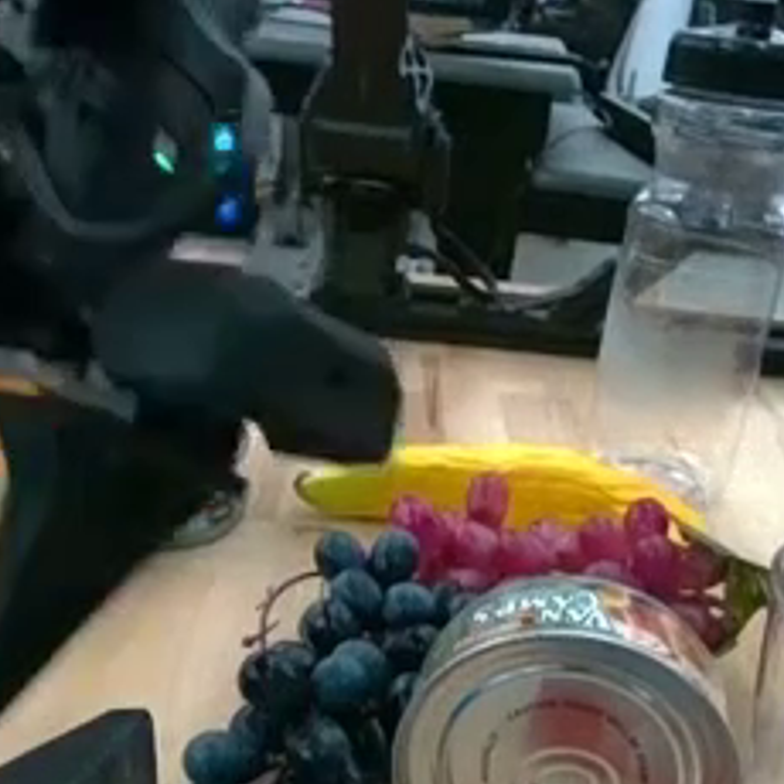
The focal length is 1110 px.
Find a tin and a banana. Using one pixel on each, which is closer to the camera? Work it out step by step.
Tin: pixel (564, 744), depth ~ 26.9 cm
Banana: pixel (570, 489), depth ~ 46.3 cm
Compare the depths: 26.9 < 46.3
Closer: tin
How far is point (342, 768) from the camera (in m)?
0.29
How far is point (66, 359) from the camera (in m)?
0.25
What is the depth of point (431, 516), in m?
0.41
